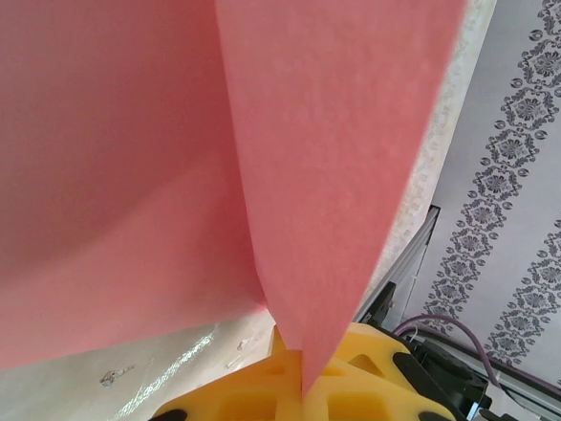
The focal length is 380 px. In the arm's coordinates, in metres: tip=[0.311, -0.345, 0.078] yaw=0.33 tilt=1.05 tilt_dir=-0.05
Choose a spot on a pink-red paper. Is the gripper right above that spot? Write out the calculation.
Pink-red paper: pixel (135, 220)
Spot straight below the gripper: (137, 270)
Offset right in the image ~ 0.006 m
Offset up in the image ~ 0.017 m
Image right, in the arm's axes = (cos(yaw), sin(yaw)) = (cos(0.33), sin(0.33)) = (0.946, 0.324)
Image up, in the arm's axes = (-sin(yaw), cos(yaw)) = (-0.324, 0.946)
Move = offset right * image right + offset up * image up = 0.006 * (0.946, 0.324) + 0.017 * (-0.324, 0.946) = (0.000, 0.018) m
Target = tip + move = (0.311, -0.345) + (0.000, 0.018) = (0.311, -0.327) m
Length of the move = sqrt(0.000**2 + 0.018**2) = 0.018 m
Lined up (within 0.02 m)? 0.018 < 0.02, so yes
